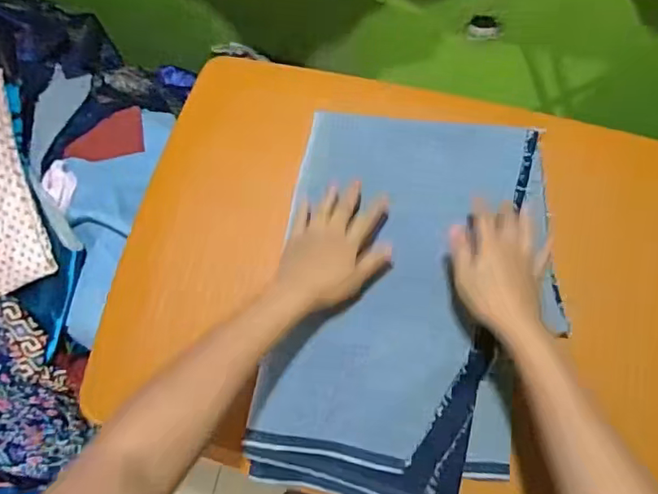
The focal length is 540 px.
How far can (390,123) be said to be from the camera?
2.156 feet

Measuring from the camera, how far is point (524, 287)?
1.543 feet

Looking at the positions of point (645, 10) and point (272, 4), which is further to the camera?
point (272, 4)

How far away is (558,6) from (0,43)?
2.916ft

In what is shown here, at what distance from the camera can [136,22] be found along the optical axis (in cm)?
117.2

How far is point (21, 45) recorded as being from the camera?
87.7 centimetres

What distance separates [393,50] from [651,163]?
626 mm

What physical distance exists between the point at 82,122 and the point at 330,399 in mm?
560

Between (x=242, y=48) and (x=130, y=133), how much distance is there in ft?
1.706

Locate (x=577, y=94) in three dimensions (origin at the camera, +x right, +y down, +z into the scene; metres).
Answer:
(0.511, -0.311, 1.097)

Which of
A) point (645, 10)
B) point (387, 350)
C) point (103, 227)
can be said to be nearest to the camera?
point (387, 350)

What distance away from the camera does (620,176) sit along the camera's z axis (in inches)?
29.62

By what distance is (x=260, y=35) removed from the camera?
1.228 m

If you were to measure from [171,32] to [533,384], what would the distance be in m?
1.106

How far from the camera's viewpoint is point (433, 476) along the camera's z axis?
53.1 centimetres

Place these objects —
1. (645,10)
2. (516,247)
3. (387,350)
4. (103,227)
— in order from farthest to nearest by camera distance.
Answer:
(645,10)
(103,227)
(387,350)
(516,247)

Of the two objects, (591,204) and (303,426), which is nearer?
(303,426)

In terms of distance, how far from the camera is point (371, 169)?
2.042 ft

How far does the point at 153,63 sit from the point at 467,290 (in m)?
1.028

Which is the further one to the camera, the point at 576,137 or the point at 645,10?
the point at 645,10

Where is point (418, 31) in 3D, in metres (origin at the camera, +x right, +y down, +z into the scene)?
(0.185, -0.444, 1.117)

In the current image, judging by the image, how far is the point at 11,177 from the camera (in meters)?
0.735

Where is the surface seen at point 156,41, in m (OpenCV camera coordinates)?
(-0.379, -0.453, 1.211)
